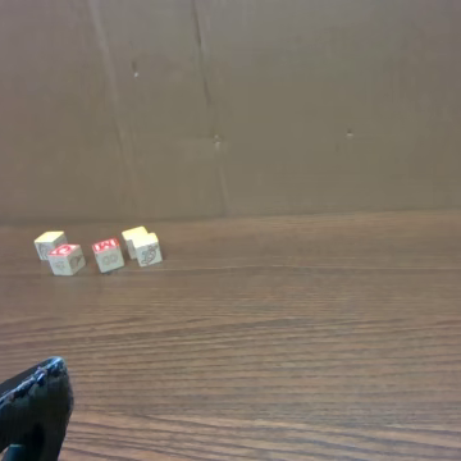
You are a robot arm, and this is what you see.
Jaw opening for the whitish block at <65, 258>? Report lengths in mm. The whitish block at <65, 258>: about 42 mm.
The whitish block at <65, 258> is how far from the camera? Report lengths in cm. Close to 52.5 cm.
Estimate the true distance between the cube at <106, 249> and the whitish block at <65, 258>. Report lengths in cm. Straight line: 5.5 cm.
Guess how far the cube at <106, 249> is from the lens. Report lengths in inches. Maybe 20.6 in.
